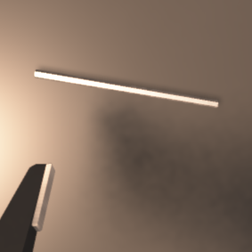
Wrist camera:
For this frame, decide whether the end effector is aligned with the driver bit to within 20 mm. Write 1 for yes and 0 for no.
0
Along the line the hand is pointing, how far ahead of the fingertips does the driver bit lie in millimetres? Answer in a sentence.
The axial distance from the jaws to the driver bit is 39 mm.
